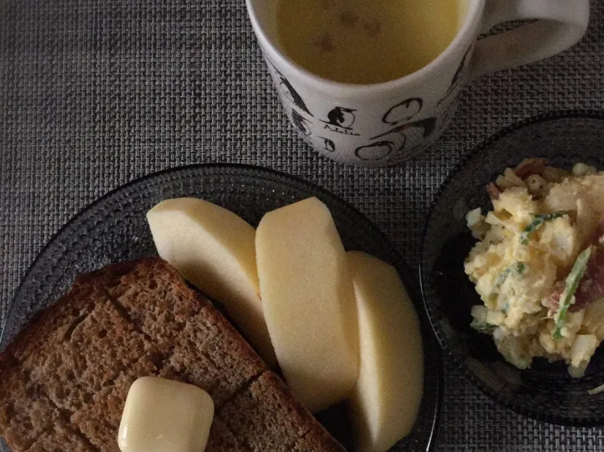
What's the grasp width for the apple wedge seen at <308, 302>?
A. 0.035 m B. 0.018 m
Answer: A
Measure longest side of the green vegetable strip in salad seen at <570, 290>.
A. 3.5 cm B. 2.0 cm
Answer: A
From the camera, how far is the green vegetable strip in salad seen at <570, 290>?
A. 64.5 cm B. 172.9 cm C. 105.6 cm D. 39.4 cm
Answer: D
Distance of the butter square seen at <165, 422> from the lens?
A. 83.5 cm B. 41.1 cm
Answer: B
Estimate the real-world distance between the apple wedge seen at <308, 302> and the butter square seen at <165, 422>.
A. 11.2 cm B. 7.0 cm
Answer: B
